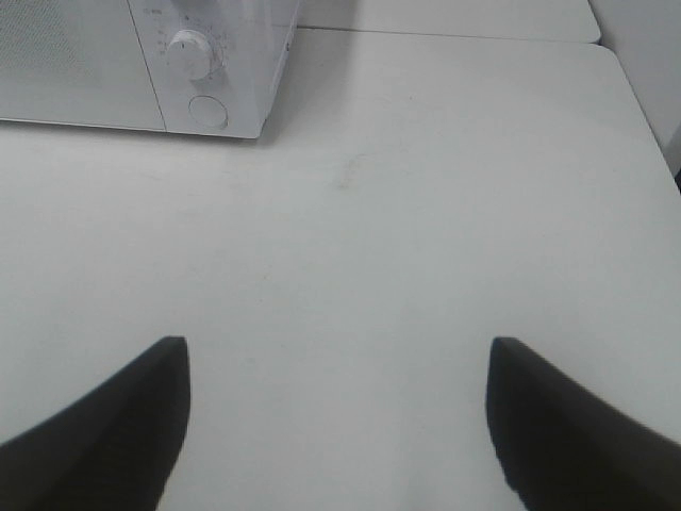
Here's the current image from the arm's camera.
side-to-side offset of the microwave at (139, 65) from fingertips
Left 168 millimeters

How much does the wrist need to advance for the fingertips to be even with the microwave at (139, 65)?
396 millimeters

